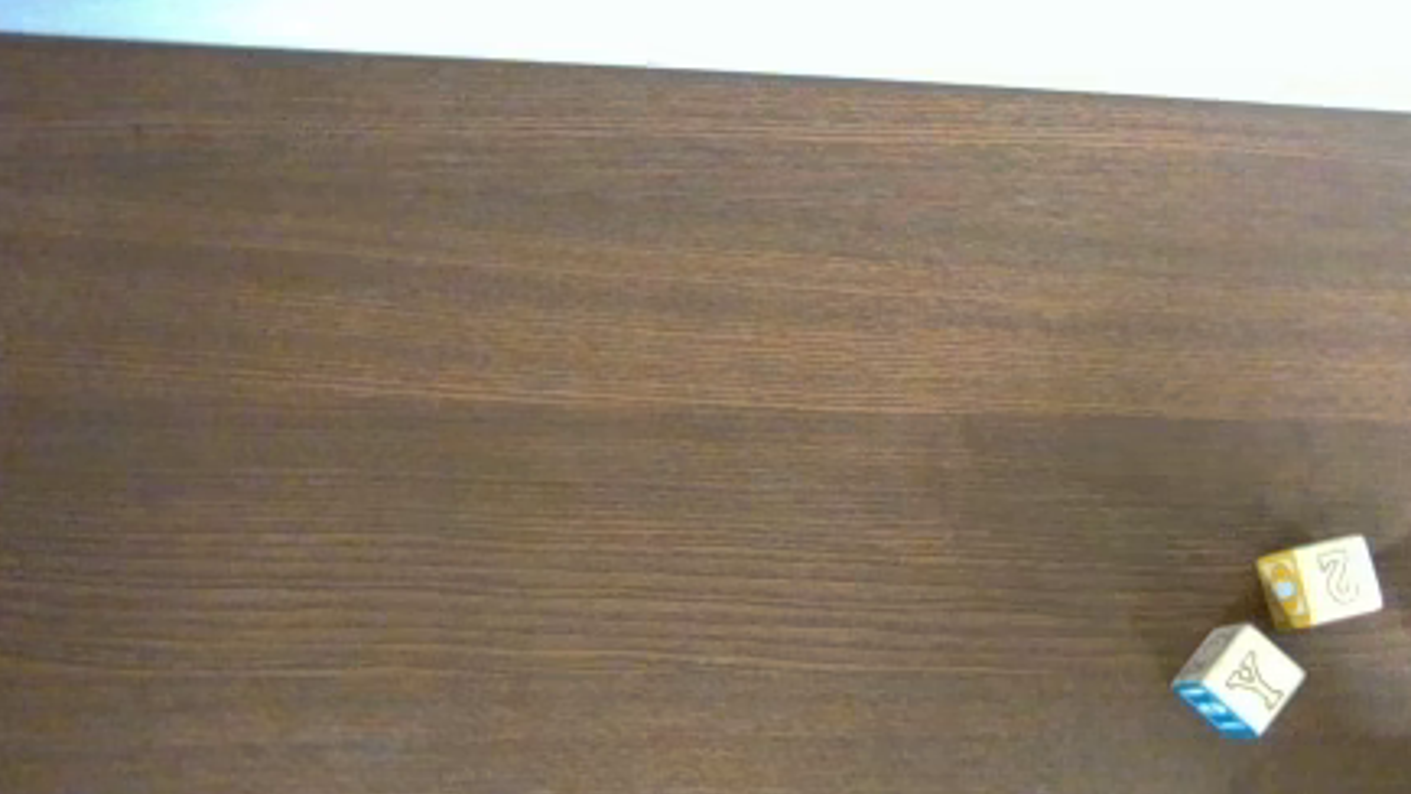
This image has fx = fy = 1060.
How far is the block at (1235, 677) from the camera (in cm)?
37.8
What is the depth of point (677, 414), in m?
0.421
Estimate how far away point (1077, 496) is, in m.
0.434
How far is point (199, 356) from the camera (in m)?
0.405
